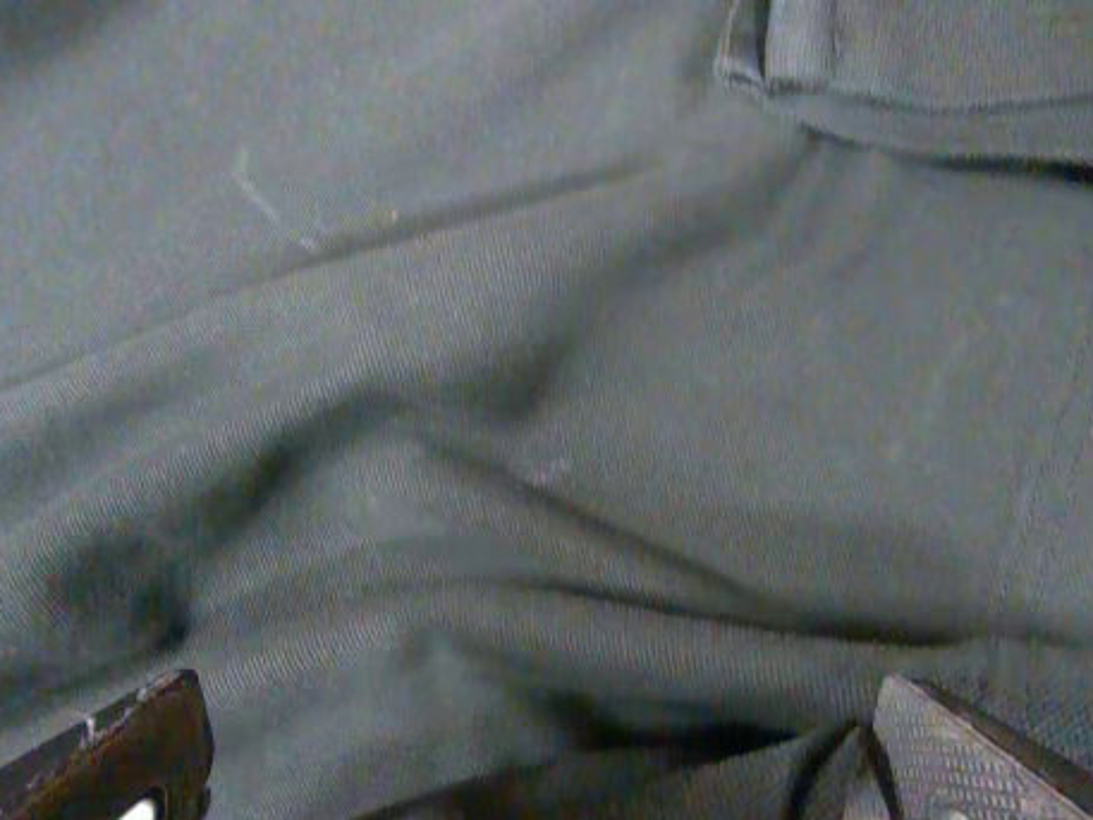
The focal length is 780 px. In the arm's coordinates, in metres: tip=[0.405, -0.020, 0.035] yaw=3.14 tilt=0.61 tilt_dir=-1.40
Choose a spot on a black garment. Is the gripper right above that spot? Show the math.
Black garment: at (532, 390)
Spot straight below the gripper: (586, 669)
Gap right in the image ~ -0.011 m
Gap up in the image ~ 0.051 m
Image right, in the arm's axes = (cos(yaw), sin(yaw)) = (cos(3.14), sin(3.14)) = (-1.000, 0.002)
Image up, in the arm's axes = (-sin(yaw), cos(yaw)) = (-0.002, -1.000)
Move = gap right * image right + gap up * image up = -0.011 * (-1.000, 0.002) + 0.051 * (-0.002, -1.000) = (0.011, -0.051) m
New position = tip + move = (0.405, -0.020) + (0.011, -0.051) = (0.416, -0.071) m
Distance to move = sqrt(0.011**2 + (-0.051)**2) = 0.052 m
Lined up (within 0.02 m)? 0.052 >= 0.02, so no
